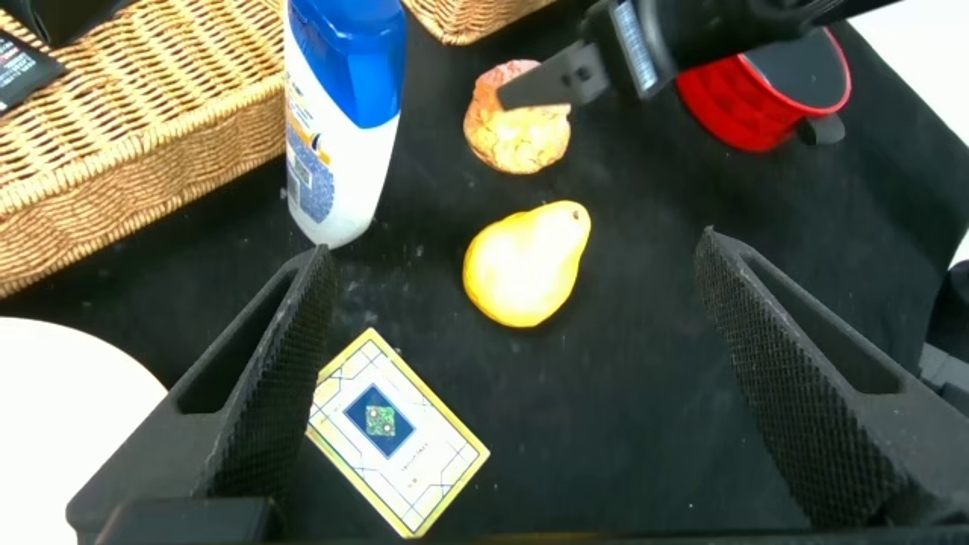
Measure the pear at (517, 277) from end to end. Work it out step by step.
Actual span ≈ 7.3 cm
Edge pixels: (504, 324), (538, 208)
Span in the image = √((538 - 504)² + (324 - 208)²) = 121 px
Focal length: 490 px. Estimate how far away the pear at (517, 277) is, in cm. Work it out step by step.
Depth = focal length · actual span / span in the image = 490 · 7.3 / 121 = 29.6 cm
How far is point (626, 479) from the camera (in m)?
0.306
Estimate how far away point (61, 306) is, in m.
0.242
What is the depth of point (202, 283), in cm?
26.7
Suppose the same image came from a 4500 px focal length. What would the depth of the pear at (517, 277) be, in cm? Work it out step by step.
Depth = focal length · actual span / span in the image = 4500 · 7.3 / 121 = 271.5 cm
